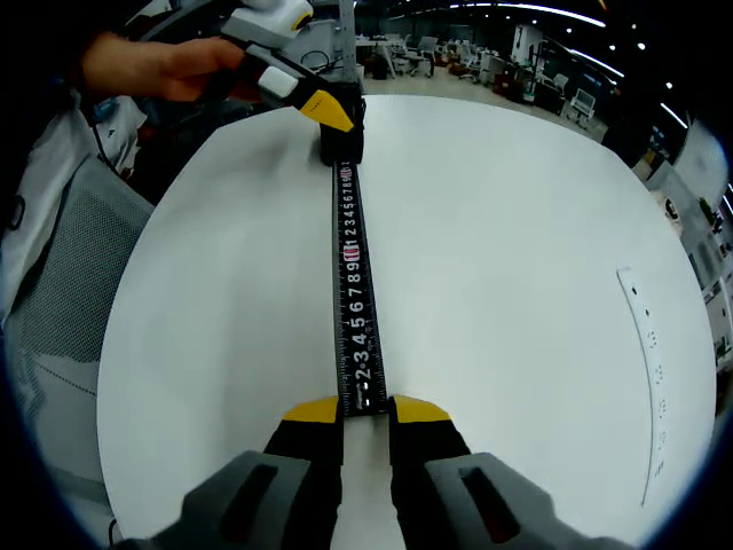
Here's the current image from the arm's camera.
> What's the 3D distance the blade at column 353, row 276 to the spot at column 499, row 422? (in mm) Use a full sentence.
Between the blade at column 353, row 276 and the spot at column 499, row 422, the distance is 130 mm.
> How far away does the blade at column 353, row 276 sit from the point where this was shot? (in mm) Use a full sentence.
The range from the camera to the blade at column 353, row 276 is 150 mm.
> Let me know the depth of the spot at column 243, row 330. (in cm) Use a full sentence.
The camera sees the spot at column 243, row 330 at a depth of 14.7 cm.
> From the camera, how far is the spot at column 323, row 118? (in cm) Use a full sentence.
Looking through the camera, the spot at column 323, row 118 is about 17.0 cm away.
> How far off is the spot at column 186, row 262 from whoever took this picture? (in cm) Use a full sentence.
Measured from the camera, the spot at column 186, row 262 is 17.9 cm away.
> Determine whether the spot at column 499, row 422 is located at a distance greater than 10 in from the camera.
no
